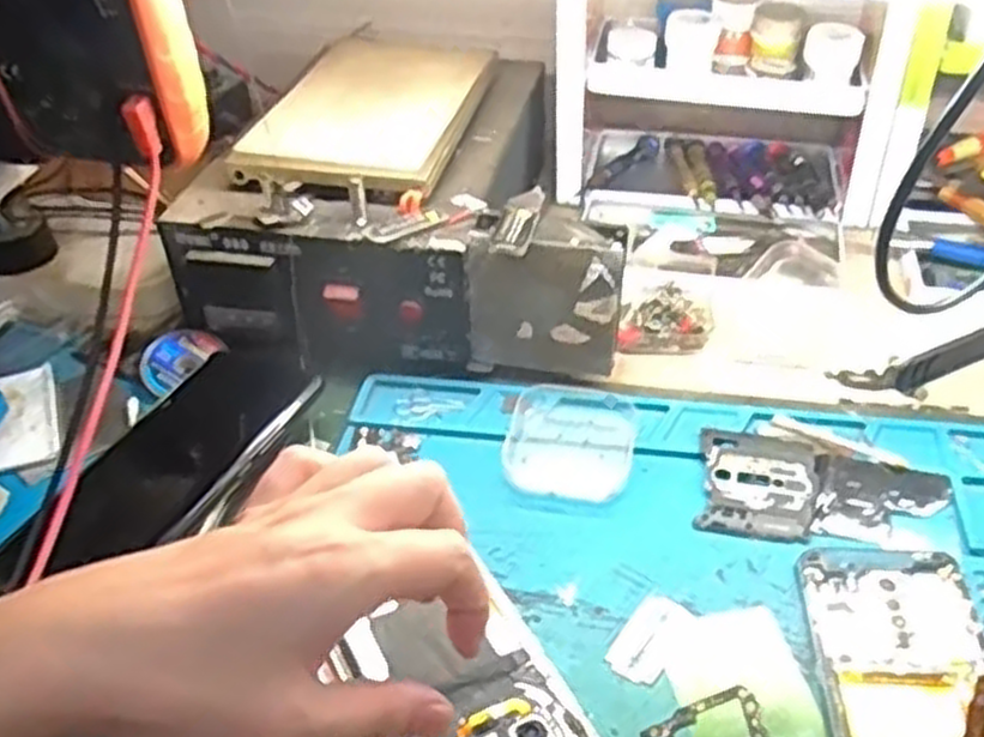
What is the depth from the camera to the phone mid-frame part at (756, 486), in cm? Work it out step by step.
Edges: (703, 486), (818, 486)
Physical span parallel to the image plane ≈ 5.7 cm
Span in the image = 818 − 703 = 115 px
Focal length ≈ 930 px
Distance from the camera = focal length × physical span / span in the image = 930 × 5.7 / 115 = 46.1 cm
